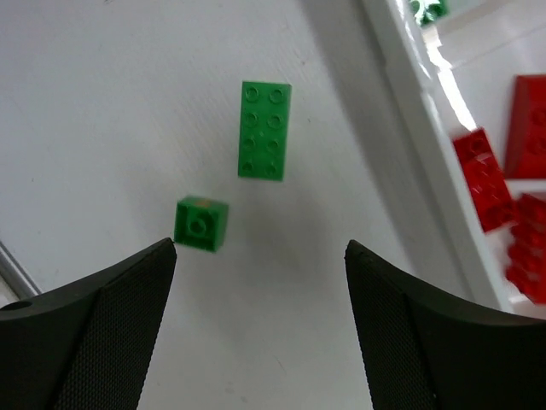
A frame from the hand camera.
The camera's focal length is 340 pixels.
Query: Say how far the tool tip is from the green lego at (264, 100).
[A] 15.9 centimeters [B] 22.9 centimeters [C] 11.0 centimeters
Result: [C] 11.0 centimeters
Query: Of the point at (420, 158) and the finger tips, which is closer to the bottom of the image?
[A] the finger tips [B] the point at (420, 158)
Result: [A] the finger tips
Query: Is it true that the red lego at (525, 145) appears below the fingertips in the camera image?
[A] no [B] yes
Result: [A] no
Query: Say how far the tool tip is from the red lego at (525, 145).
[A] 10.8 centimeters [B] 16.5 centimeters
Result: [B] 16.5 centimeters
